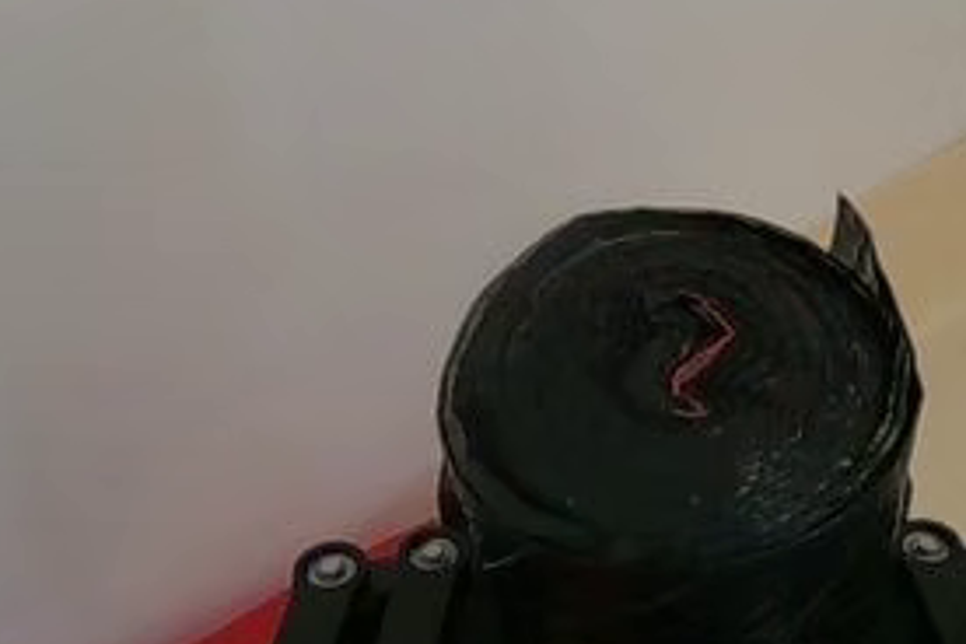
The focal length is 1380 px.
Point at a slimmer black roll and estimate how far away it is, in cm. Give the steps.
Location: (677, 386)
Opposite edges: (447, 474), (909, 461)
Span in pixels = sqrt((909 - 447)^2 + (474 - 461)^2) = 462 px
Real span: about 4.8 cm
Distance from the camera = focal length * real span / span in pixels = 1380 * 4.8 / 462 = 14.3 cm
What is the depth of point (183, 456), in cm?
33.9
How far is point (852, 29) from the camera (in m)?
0.446
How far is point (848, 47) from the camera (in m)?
0.449
